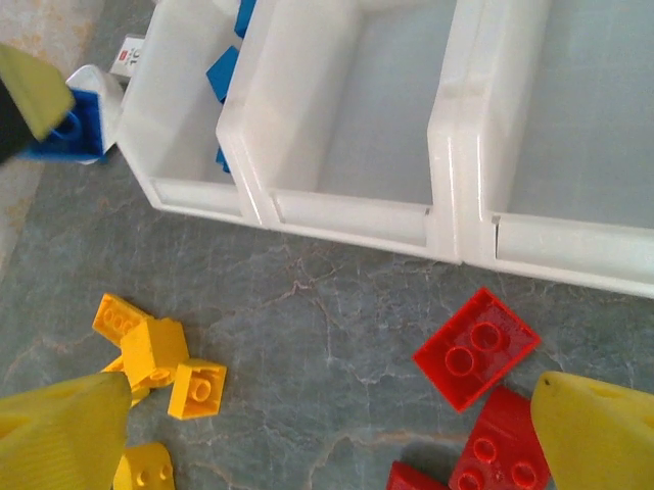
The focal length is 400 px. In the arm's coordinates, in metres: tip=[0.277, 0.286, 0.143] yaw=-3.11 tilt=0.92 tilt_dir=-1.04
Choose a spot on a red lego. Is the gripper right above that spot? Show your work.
Red lego: at (484, 339)
Where the gripper would land: (456, 381)
Offset right in the picture: about 0.014 m
Offset up in the picture: about 0.019 m
Picture right, in the arm's axes = (cos(yaw), sin(yaw)) = (cos(-3.11), sin(-3.11)) = (-1.000, -0.032)
Picture up, in the arm's axes = (-sin(yaw), cos(yaw)) = (0.032, -1.000)
Move = offset right * picture right + offset up * picture up = 0.014 * (-1.000, -0.032) + 0.019 * (0.032, -1.000) = (-0.013, -0.019) m
New position = tip + move = (0.277, 0.286) + (-0.013, -0.019) = (0.264, 0.267) m
Distance to move = sqrt((-0.013)^2 + (-0.019)^2) = 0.023 m
Lined up (within 0.02 m)? 0.023 >= 0.02, so no
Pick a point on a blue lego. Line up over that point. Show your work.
Blue lego: at (219, 76)
Where the gripper would land: (456, 381)
Offset right in the picture: about -0.153 m
Offset up in the picture: about 0.221 m
Picture right, in the arm's axes = (cos(yaw), sin(yaw)) = (cos(-3.11), sin(-3.11)) = (-1.000, -0.032)
Picture up, in the arm's axes = (-sin(yaw), cos(yaw)) = (0.032, -1.000)
Move = offset right * picture right + offset up * picture up = -0.153 * (-1.000, -0.032) + 0.221 * (0.032, -1.000) = (0.160, -0.216) m
New position = tip + move = (0.277, 0.286) + (0.160, -0.216) = (0.437, 0.070) m
Distance to move = sqrt(0.160^2 + (-0.216)^2) = 0.269 m
Lined up to begin with (within 0.02 m)? 0.269 >= 0.02, so no
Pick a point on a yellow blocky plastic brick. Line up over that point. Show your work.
Yellow blocky plastic brick: at (196, 397)
Where the gripper would land: (456, 381)
Offset right in the picture: about -0.167 m
Offset up in the picture: about -0.011 m
Picture right, in the arm's axes = (cos(yaw), sin(yaw)) = (cos(-3.11), sin(-3.11)) = (-1.000, -0.032)
Picture up, in the arm's axes = (-sin(yaw), cos(yaw)) = (0.032, -1.000)
Move = offset right * picture right + offset up * picture up = -0.167 * (-1.000, -0.032) + (-0.011) * (0.032, -1.000) = (0.167, 0.016) m
New position = tip + move = (0.277, 0.286) + (0.167, 0.016) = (0.444, 0.302) m
Distance to move = sqrt(0.167^2 + 0.016^2) = 0.168 m
Lined up to begin with (within 0.02 m)? 0.168 >= 0.02, so no
